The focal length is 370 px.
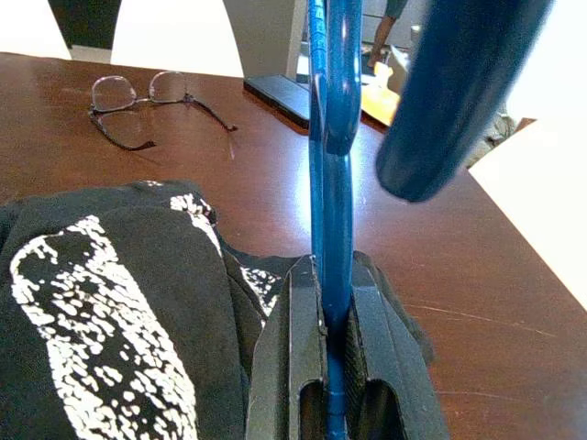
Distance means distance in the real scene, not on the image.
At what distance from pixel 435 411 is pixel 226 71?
109.2cm

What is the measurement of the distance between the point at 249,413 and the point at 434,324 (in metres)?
0.238

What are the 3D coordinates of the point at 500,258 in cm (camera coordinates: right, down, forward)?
(19.4, 4.3, 34.8)

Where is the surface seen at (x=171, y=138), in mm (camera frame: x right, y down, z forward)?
(-141, -85, 426)

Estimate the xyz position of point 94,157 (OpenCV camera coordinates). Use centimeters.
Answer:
(-20.3, -5.6, 37.4)

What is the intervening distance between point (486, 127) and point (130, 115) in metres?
0.469

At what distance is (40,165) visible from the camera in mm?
352

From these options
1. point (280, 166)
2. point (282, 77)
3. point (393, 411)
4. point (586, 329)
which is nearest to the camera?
point (393, 411)

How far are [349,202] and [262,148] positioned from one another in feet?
1.225

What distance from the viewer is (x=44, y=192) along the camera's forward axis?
1.053 ft

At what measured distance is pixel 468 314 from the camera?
28.0cm

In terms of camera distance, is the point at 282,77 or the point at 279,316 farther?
the point at 282,77

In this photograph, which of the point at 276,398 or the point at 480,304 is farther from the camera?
the point at 480,304

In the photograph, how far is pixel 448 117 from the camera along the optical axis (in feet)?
0.206

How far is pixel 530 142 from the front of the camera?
0.531 m

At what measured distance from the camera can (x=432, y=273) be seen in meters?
0.312

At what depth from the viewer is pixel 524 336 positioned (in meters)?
0.271

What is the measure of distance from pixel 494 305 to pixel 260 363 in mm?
282

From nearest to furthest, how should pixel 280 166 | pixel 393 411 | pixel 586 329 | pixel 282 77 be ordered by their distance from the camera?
1. pixel 393 411
2. pixel 586 329
3. pixel 280 166
4. pixel 282 77

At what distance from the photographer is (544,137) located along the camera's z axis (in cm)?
51.6

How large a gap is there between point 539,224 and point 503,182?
0.086m

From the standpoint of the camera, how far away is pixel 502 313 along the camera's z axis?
0.287m

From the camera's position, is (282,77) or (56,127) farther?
(282,77)
